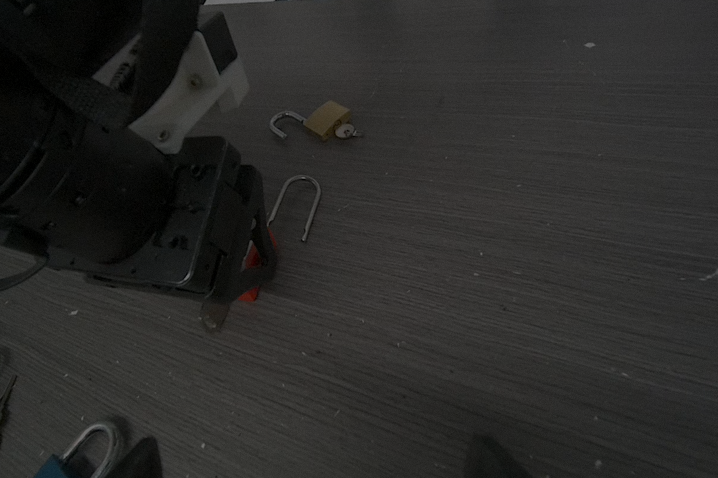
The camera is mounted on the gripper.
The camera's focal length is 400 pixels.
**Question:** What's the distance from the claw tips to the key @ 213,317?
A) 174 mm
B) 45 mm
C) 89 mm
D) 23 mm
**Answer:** A) 174 mm

